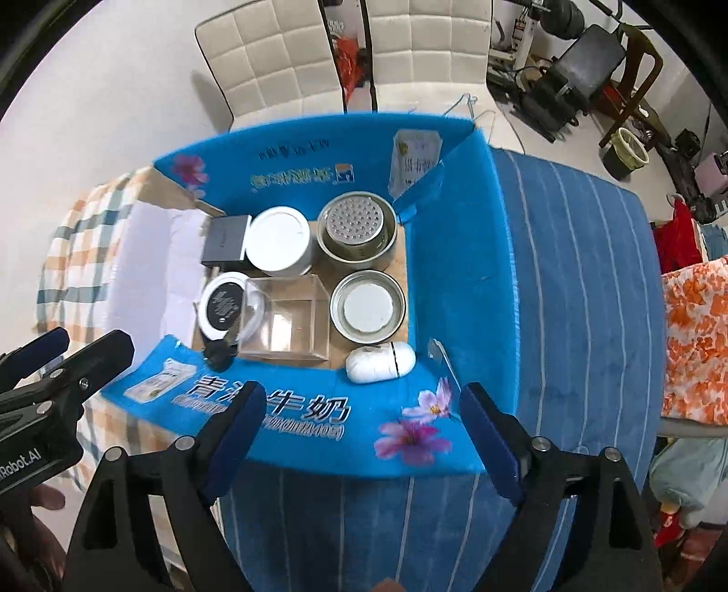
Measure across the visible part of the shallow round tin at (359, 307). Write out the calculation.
True span ~ 6.4 cm
Opposite edges: (330, 307), (405, 307)
Span in the image = 405 - 330 = 75 px
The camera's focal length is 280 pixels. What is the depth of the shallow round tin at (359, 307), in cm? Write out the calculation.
Distance = focal length * true span / span in the image = 280 * 6.4 / 75 = 23.9 cm
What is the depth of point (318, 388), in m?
0.23
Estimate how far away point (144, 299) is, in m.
0.23
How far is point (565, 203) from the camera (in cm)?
26.2
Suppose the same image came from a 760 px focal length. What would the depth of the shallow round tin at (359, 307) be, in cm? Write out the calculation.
Distance = focal length * true span / span in the image = 760 * 6.4 / 75 = 64.9 cm
